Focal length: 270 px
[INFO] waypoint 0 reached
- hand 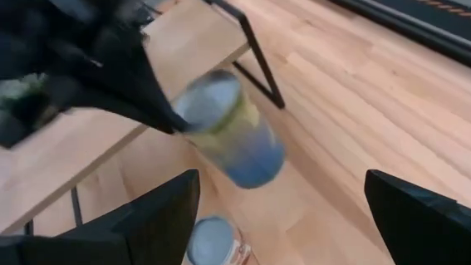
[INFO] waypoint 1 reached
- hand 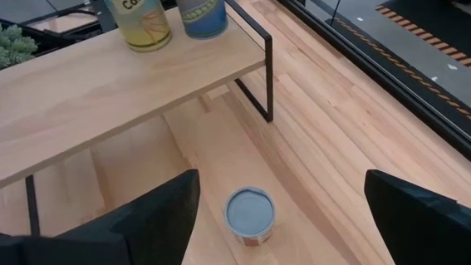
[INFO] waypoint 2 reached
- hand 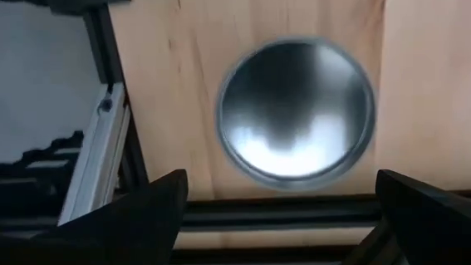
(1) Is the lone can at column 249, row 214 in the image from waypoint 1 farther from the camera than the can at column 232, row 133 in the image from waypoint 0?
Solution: yep
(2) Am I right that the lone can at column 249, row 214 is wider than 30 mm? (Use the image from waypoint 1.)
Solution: yep
